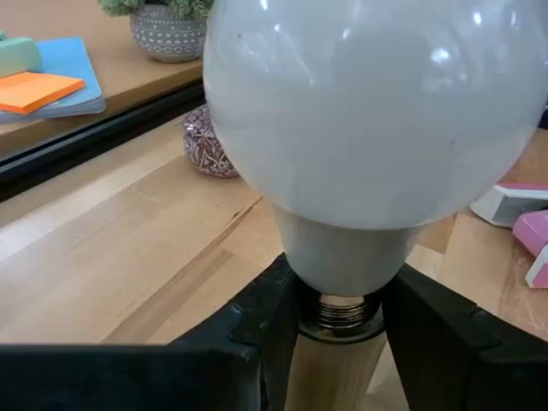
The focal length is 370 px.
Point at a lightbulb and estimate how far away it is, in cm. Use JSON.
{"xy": [376, 126], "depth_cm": 5.3}
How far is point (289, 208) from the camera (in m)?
0.07
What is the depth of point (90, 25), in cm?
57.9
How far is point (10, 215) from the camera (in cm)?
23.9
